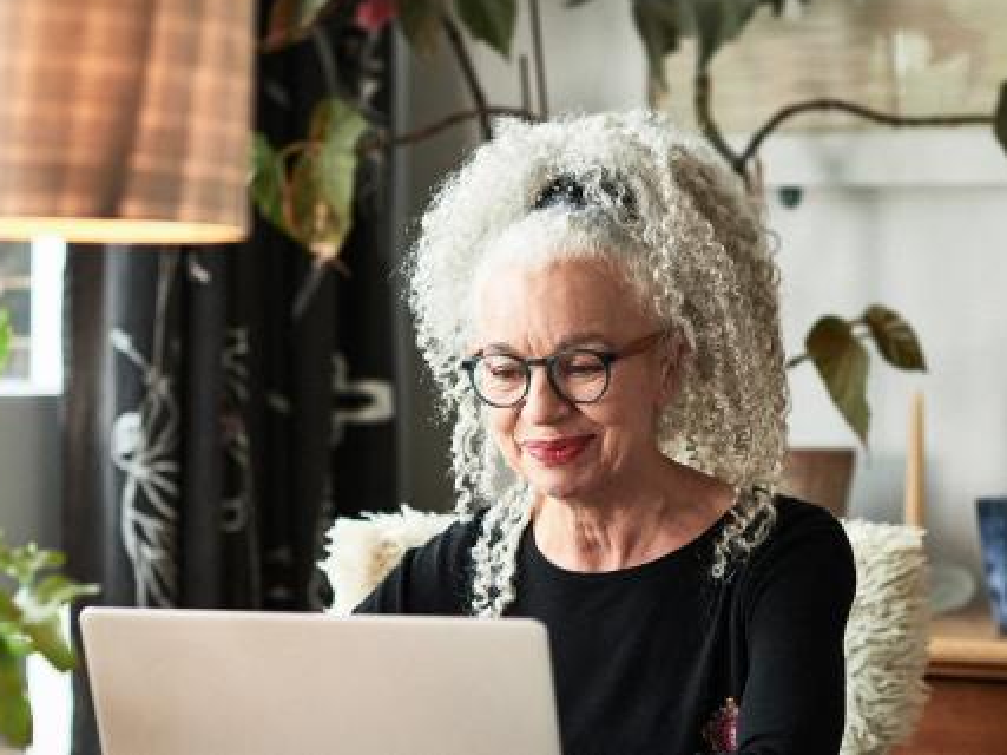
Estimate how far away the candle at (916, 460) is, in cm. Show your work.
Opposite edges: (914, 391), (914, 527)
Real span: about 18.8 cm
Apparent span = 527 - 391 = 136 px
Focal length: about 2200 px
Depth = focal length * real span / apparent span = 2200 * 18.8 / 136 = 304.1 cm
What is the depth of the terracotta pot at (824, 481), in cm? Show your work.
Opposite edges: (783, 474), (855, 474)
Real span: about 9.8 cm
Apparent span = 855 - 783 = 72 px
Depth = focal length * real span / apparent span = 2200 * 9.8 / 72 = 299.4 cm
